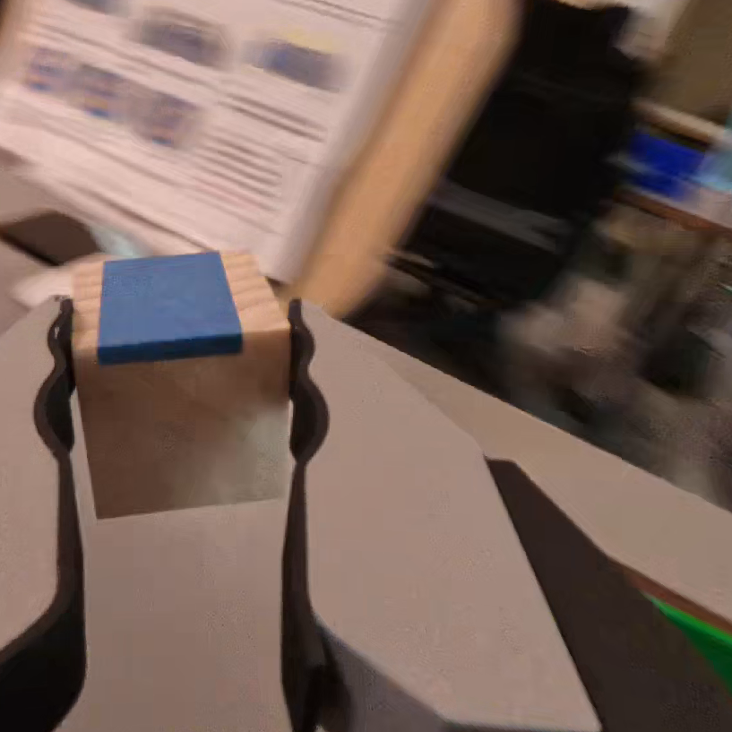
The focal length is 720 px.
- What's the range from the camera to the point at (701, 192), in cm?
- 244.5 cm
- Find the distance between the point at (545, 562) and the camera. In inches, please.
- 3.4 in
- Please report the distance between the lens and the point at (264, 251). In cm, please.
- 45.7 cm
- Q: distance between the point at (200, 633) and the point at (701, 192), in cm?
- 239.4 cm
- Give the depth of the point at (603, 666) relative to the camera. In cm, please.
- 7.5 cm
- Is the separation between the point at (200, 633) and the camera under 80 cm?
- Yes
